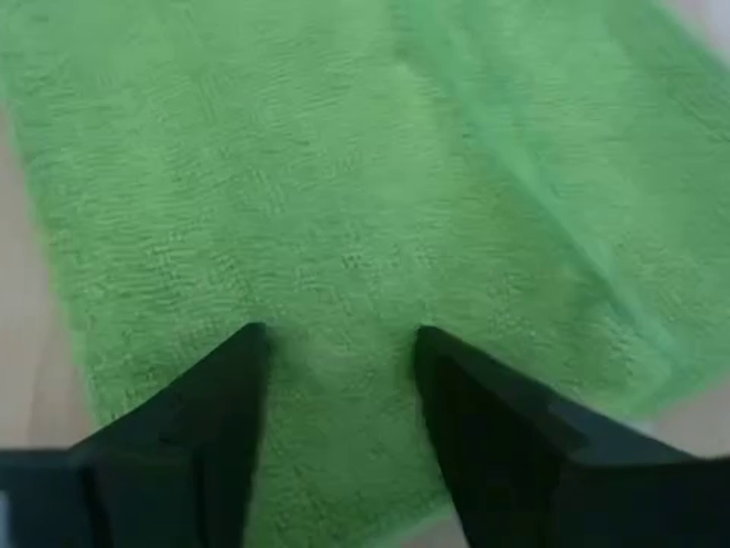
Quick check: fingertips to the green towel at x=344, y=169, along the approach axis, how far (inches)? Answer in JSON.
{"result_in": 1.1}
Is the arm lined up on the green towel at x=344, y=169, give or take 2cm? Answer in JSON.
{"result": false}
